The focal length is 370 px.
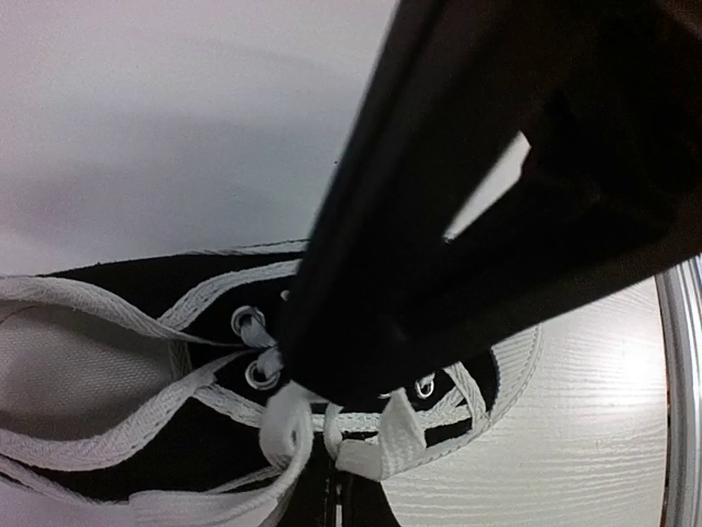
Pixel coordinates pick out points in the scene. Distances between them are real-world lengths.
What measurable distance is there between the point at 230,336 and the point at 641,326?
31.0cm

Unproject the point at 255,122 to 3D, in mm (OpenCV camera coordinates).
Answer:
(-48, -76, 198)

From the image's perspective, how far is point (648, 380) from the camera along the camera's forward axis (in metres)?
0.217

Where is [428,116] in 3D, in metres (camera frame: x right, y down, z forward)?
(0.009, -0.015, 0.037)

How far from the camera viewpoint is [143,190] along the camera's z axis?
16.4 cm

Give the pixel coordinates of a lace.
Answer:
(287, 423)

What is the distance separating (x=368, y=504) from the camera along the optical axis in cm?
6.1

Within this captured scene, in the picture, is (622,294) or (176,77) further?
(622,294)

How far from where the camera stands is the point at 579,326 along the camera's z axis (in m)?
0.211

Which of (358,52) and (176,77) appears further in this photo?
(358,52)

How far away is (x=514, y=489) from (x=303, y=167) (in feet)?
0.682

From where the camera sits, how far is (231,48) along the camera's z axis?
0.218 m

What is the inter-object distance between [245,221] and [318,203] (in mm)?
39

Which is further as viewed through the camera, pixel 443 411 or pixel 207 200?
pixel 207 200

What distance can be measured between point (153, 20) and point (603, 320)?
0.393 meters

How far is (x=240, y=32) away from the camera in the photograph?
0.744 ft

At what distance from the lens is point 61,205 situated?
148 millimetres

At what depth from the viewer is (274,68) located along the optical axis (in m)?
0.220
